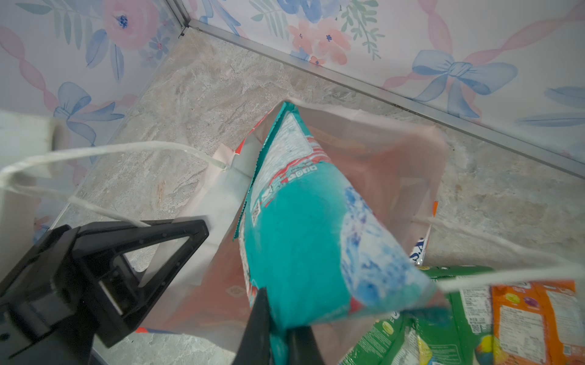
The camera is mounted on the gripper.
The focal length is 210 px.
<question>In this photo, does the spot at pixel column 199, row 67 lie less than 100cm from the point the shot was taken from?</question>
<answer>yes</answer>
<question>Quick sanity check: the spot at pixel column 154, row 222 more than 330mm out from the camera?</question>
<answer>no</answer>
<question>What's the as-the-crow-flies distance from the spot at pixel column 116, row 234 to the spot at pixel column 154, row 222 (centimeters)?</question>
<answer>Close to 2.5cm.</answer>
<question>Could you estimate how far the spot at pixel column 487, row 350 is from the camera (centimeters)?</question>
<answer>About 29.5cm from the camera.</answer>
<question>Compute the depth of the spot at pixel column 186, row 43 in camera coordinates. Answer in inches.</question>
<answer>22.2in from the camera.</answer>
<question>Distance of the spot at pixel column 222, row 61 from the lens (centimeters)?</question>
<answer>Somewhere near 53.1cm.</answer>
